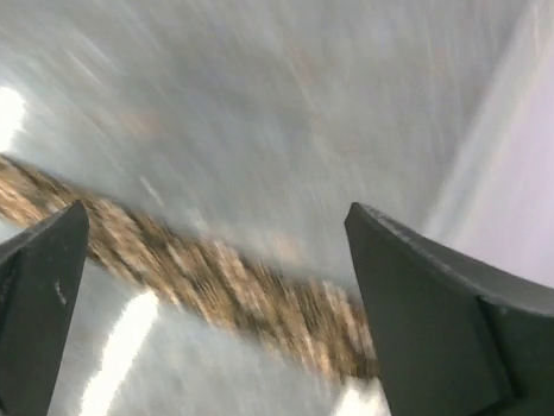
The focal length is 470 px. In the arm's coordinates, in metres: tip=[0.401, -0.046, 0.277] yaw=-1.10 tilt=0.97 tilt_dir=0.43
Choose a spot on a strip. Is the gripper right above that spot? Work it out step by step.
Strip: pixel (309, 321)
Where the gripper would land: (203, 207)
Offset right in the image ~ 0.093 m
Offset up in the image ~ -0.100 m
Image right, in the arm's axes = (cos(yaw), sin(yaw)) = (cos(-1.10), sin(-1.10)) = (0.454, -0.891)
Image up, in the arm's axes = (-sin(yaw), cos(yaw)) = (0.891, 0.454)
Move = offset right * image right + offset up * image up = 0.093 * (0.454, -0.891) + (-0.100) * (0.891, 0.454) = (-0.047, -0.128) m
Goal = tip + move = (0.401, -0.046) + (-0.047, -0.128) = (0.354, -0.174) m
Distance to move = sqrt((-0.047)**2 + (-0.128)**2) = 0.136 m
Lined up (within 0.02 m)? 0.136 >= 0.02, so no
